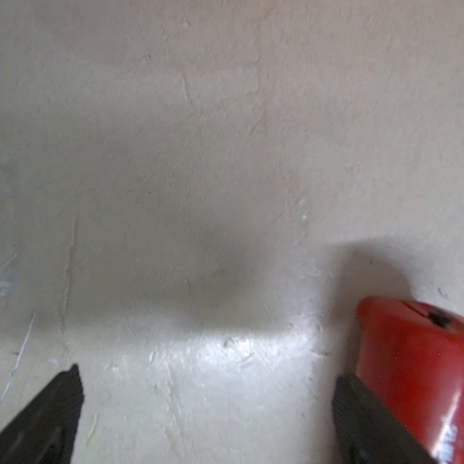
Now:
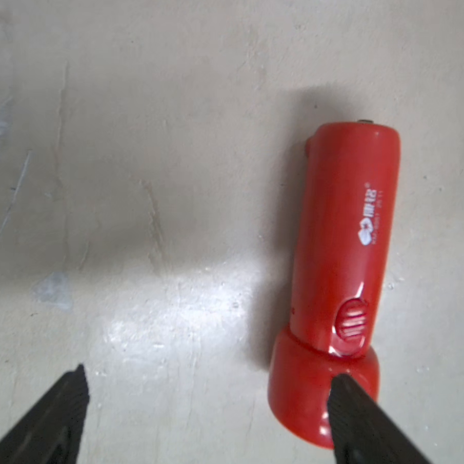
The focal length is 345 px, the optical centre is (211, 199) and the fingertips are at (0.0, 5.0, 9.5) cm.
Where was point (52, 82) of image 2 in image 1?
[60, 238]
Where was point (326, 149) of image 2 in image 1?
[385, 336]
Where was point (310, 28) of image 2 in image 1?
[366, 170]
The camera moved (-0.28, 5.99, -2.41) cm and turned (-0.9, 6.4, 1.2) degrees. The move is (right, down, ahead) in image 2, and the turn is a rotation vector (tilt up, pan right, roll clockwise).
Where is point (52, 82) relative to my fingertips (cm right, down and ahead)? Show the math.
Same point in image 1: (60, 238)
Lens distortion: small
Without the rotation = (60, 238) rotated by (0.9, -6.4, -1.2) degrees = (13, 238)
Shift in y = 238 - 82 = 156 px
Pixels from centre = 238 - 199 = 39 px
Depth = (focal length * move down - pixels from centre * move ahead) / shift = (345 * 5.99 - 39 * (-2.41)) / 156 = (2066.55 - (-93.99)) / 156 = 2160.54 / 156 = 13.8 cm
Right of the camera: about -6.4 cm
Down from the camera: about -4.4 cm
Offset = (right, down, depth) - fingertips = (-6.4, -4.4, 13.8) - (0.0, 5.0, 9.5) = (-6.4, -9.4, 4.3) cm
Between the fingers? no
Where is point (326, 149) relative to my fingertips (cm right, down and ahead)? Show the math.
Same point in image 1: (385, 336)
Lens distortion: small
Without the rotation = (385, 336) rotated by (0.9, -6.4, -1.2) degrees = (341, 320)
Shift in y = 320 - 149 = 171 px
Pixels from centre = 320 - 199 = 121 px
Depth = (focal length * move down - pixels from centre * move ahead) / shift = (345 * 5.99 - 121 * (-2.41)) / 171 = (2066.55 - (-291.61)) / 171 = 2358.16 / 171 = 13.8 cm
Right of the camera = (x - centre x) * depth / focal length = (326 - 211) * 13.8 / 345 = 4.6 cm
Down from the camera = (y - centre y) * depth / focal length = (149 - 199) * 13.8 / 345 = -2.0 cm
Offset = (right, down, depth) - fingertips = (4.6, -2.0, 13.8) - (0.0, 5.0, 9.5) = (4.6, -7.0, 4.3) cm
Between the fingers? no
